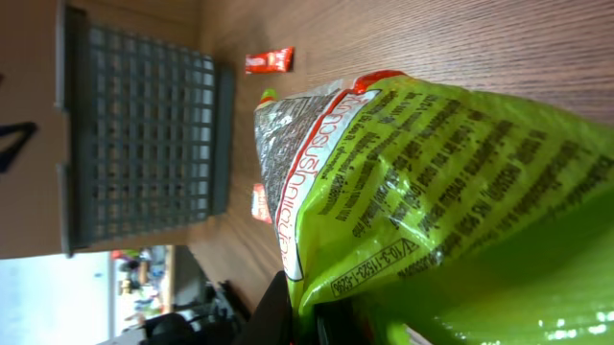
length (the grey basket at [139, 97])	347 millimetres.
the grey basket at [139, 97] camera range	528 millimetres.
